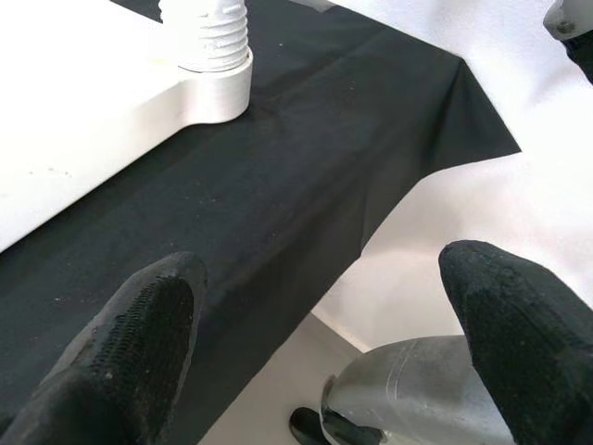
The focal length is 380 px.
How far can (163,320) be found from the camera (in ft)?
0.243

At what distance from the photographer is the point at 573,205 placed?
0.416 metres

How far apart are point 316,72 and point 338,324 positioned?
68.2cm

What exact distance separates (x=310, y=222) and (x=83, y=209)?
137 mm

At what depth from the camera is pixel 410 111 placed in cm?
34.4

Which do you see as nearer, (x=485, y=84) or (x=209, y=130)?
(x=209, y=130)

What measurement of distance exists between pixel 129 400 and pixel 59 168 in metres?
0.192

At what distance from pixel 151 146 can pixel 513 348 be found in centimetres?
24.4

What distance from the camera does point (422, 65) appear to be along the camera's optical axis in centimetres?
38.6

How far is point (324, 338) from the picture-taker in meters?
0.880

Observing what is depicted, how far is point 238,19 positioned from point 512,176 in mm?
360

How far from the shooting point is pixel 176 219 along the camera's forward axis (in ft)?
0.741

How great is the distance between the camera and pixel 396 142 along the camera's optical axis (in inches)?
12.96

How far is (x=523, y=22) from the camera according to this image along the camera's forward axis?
347 mm

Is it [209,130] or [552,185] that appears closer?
[209,130]

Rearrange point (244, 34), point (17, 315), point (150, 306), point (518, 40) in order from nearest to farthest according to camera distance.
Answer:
point (150, 306) < point (17, 315) < point (244, 34) < point (518, 40)

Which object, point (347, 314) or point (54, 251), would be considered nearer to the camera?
point (54, 251)

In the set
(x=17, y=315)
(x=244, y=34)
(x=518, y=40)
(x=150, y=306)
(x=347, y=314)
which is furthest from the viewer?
(x=347, y=314)

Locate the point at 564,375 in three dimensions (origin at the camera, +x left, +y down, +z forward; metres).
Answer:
(-0.042, 0.025, 0.060)

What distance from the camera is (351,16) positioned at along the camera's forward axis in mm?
432

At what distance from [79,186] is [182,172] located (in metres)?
0.060

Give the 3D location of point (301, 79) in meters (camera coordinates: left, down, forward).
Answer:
(-0.002, -0.128, 0.342)

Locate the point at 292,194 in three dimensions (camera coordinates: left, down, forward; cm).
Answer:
(0.5, -1.7, 25.2)
